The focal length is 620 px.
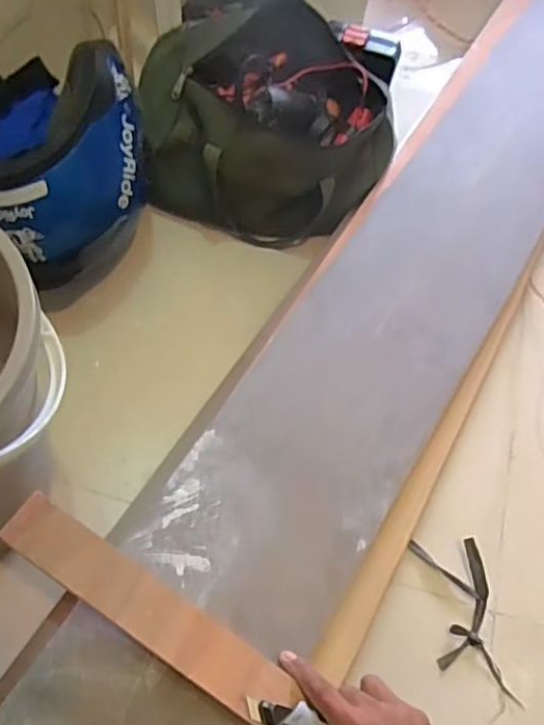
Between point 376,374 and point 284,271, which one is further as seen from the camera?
point 284,271

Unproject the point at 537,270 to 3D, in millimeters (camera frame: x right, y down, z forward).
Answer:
(405, -131, 1037)

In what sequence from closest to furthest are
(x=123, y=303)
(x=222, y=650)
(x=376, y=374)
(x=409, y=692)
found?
(x=222, y=650) < (x=409, y=692) < (x=376, y=374) < (x=123, y=303)

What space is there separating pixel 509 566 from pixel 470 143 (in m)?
0.64

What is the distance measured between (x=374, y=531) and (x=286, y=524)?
0.318ft

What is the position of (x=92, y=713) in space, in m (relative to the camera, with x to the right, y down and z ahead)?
(-0.162, 0.319, 0.510)

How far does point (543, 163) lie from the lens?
3.345 feet

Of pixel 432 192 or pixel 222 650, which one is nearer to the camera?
pixel 222 650

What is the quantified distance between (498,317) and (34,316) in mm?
610

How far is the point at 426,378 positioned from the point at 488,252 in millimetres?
235

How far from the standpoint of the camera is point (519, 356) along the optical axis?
0.94 m

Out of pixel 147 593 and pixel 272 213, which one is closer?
pixel 147 593

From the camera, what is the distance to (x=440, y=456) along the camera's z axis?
0.75m

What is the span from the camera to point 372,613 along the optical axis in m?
0.65

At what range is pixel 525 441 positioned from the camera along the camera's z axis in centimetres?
84.0

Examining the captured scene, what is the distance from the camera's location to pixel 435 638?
67.6cm

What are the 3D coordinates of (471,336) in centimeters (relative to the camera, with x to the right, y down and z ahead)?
(24.7, -2.6, 81.8)

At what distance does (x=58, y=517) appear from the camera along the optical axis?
1.799ft

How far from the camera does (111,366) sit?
2.641ft

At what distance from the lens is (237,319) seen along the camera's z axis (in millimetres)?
907

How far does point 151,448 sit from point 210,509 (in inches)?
5.87

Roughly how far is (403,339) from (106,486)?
1.313 feet

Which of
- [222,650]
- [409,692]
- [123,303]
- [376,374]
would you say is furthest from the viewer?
[123,303]
